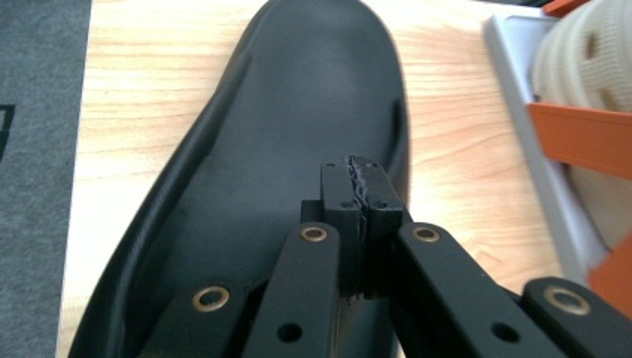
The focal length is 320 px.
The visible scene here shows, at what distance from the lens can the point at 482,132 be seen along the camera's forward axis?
20.7 centimetres

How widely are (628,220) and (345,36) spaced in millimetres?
183

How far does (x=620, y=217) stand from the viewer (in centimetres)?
17.3

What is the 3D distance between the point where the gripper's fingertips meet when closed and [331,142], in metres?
0.066

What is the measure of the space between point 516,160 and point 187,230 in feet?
0.653

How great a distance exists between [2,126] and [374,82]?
3.054 feet

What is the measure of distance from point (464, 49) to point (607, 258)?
0.503 feet

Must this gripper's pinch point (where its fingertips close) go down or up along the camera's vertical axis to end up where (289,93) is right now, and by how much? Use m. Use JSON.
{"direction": "up", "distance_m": 0.048}

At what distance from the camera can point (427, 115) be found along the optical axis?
201mm

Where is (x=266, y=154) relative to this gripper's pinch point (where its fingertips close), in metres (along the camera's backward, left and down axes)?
(-0.051, 0.035, -0.014)

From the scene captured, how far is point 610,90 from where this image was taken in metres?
0.168

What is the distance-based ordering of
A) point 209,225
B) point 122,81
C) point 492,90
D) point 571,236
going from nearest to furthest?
1. point 209,225
2. point 122,81
3. point 571,236
4. point 492,90

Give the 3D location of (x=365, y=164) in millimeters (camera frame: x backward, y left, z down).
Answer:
(-102, -16, -5)

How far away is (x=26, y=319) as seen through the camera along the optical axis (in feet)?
2.088

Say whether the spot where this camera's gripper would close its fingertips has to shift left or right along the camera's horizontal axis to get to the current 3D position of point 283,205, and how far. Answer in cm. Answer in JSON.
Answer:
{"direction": "left", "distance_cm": 2.5}

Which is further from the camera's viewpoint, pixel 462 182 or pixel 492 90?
pixel 492 90

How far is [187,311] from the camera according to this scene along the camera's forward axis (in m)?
0.056

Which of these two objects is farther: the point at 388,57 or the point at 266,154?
the point at 388,57

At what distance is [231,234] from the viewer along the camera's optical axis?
0.139 metres

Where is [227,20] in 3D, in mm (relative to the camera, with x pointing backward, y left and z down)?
(-187, 52, -92)

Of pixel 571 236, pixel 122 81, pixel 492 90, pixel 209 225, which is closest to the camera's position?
pixel 209 225

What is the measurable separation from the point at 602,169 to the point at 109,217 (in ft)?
0.793

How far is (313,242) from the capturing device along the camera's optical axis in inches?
2.76

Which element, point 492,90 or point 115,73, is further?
point 492,90

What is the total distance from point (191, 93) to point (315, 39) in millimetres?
76

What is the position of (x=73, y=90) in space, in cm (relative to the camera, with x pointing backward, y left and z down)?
(-79.7, 60.2, -22.1)

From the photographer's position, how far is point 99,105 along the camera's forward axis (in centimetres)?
15.4
